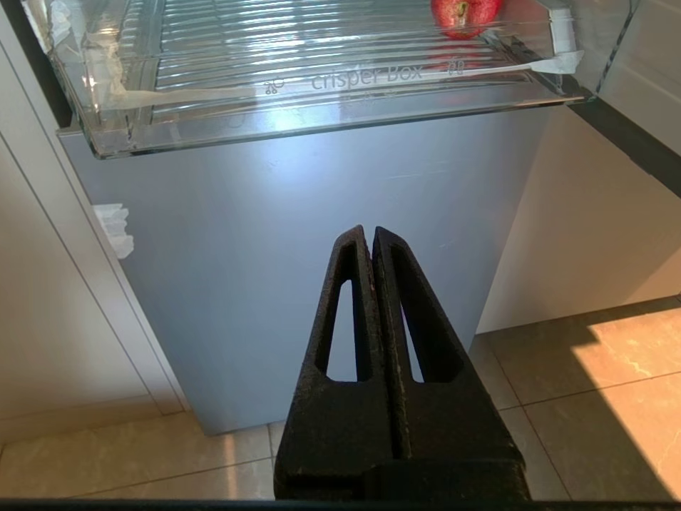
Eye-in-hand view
Input: Quick one: depth of the surface at (536, 443)?
Output: 40.9in
Input: Is the surface at (113, 377) less than 63in away from where the picture was taken?
Output: yes
Input: In this picture, how far from the camera is the surface at (614, 176)?
Output: 33.0in
Input: Compute the norm of the vector from the surface at (113, 377) to the surface at (131, 449).
Output: 7.9in
